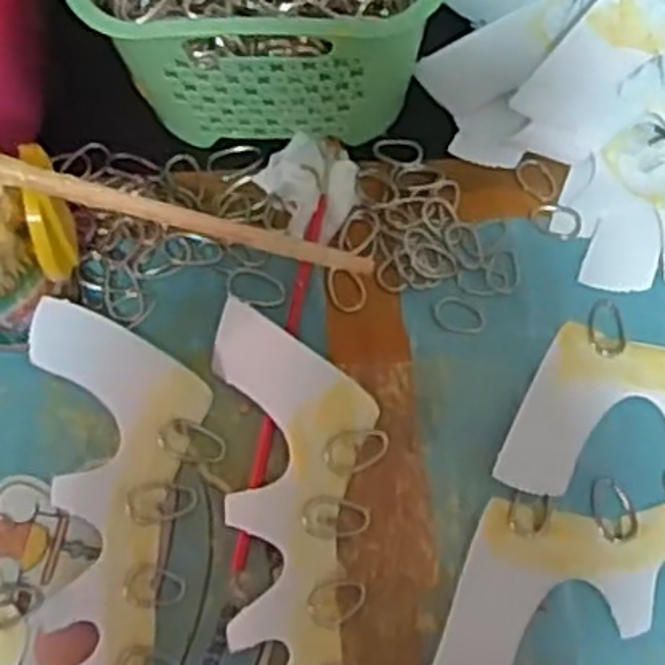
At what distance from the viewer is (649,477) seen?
1.559 feet

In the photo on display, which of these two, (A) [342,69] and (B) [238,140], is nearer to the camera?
(A) [342,69]

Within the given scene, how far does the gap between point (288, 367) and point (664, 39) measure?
26.2cm

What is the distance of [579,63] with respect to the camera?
1.636 ft

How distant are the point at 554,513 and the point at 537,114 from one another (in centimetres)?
21.7

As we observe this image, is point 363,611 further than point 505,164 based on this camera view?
No

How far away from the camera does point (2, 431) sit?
1.651ft

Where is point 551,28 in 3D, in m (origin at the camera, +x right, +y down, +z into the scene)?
(0.125, -0.173, 0.531)

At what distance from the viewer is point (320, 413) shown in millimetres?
480

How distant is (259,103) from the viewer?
506mm

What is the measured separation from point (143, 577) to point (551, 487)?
208 mm

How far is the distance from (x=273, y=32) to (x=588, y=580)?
1.009ft

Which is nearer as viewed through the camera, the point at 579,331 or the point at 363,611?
the point at 363,611

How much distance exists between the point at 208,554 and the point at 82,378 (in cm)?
11.3

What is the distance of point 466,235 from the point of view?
0.529m

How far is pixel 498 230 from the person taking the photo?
1.742 feet

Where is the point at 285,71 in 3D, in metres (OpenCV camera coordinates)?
(-0.023, -0.131, 0.477)

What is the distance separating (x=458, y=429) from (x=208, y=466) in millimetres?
131

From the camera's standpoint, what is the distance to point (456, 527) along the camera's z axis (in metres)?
0.470

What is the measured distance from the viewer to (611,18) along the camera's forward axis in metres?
0.490

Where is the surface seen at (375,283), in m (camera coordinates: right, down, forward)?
(0.024, -0.027, 0.522)
